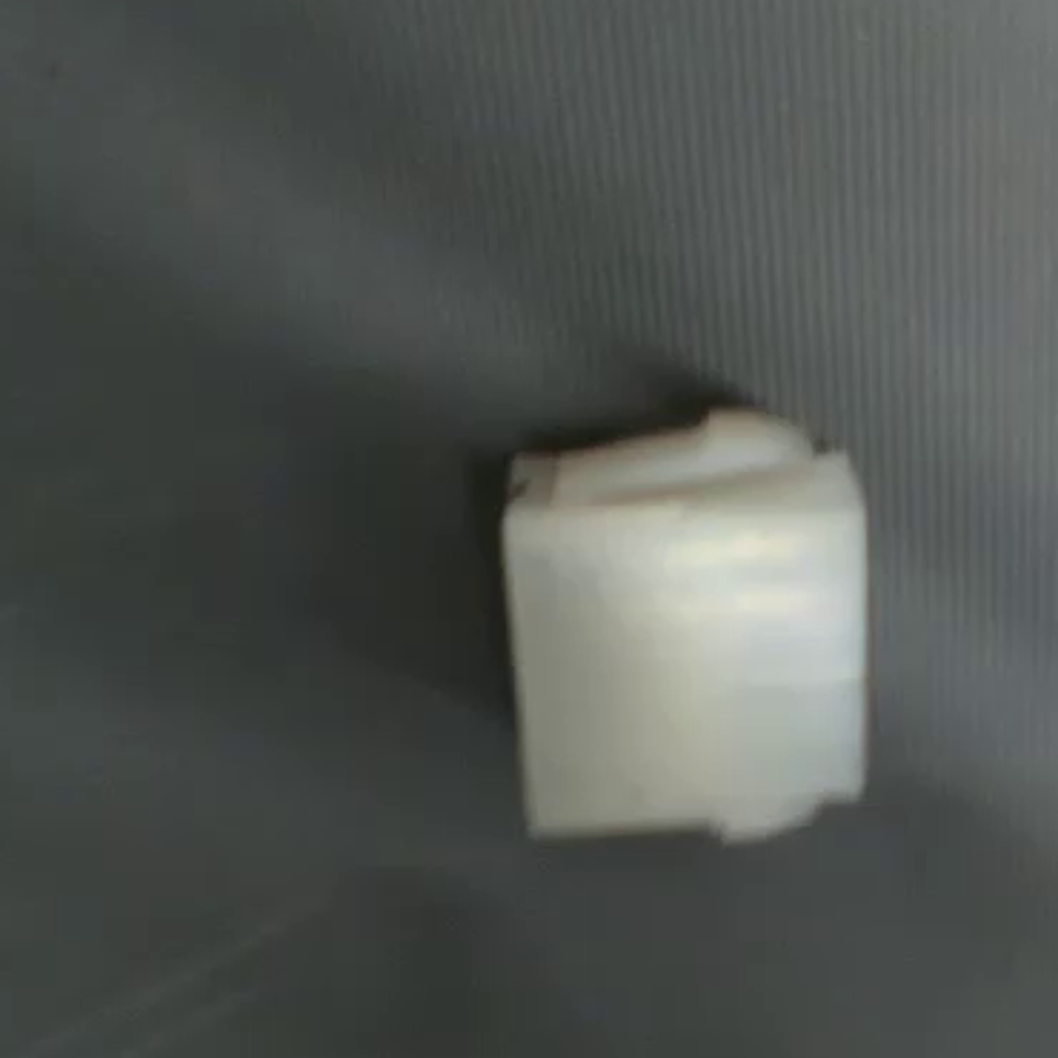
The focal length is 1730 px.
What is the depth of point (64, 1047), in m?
0.147
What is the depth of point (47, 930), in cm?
14.2
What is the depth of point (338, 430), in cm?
12.5
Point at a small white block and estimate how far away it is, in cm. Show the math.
Pixel: (690, 639)
Edges: (684, 430), (684, 830)
Size in pixels = 830 − 430 = 400 px
Actual size ≈ 2.9 cm
Distance from the camera = focal length × actual size ÷ size in pixels = 1730 × 2.9 ÷ 400 = 12.5 cm
